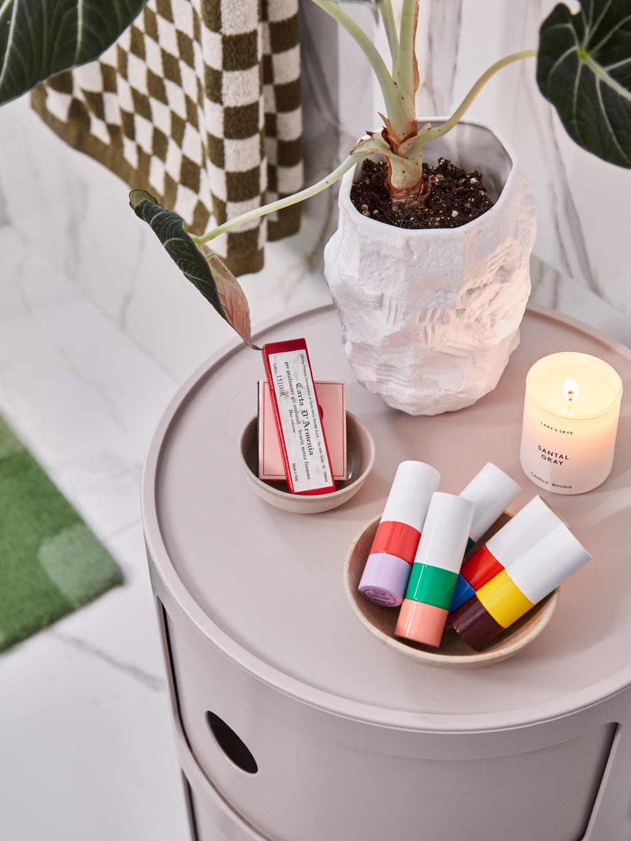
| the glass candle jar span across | 5.9cm |
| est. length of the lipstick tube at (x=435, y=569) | 8.5cm |
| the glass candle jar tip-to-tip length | 8.9cm |
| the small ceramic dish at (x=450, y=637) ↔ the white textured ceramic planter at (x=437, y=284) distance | 21.0cm |
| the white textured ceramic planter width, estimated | 12.8cm |
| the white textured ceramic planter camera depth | 73.1cm |
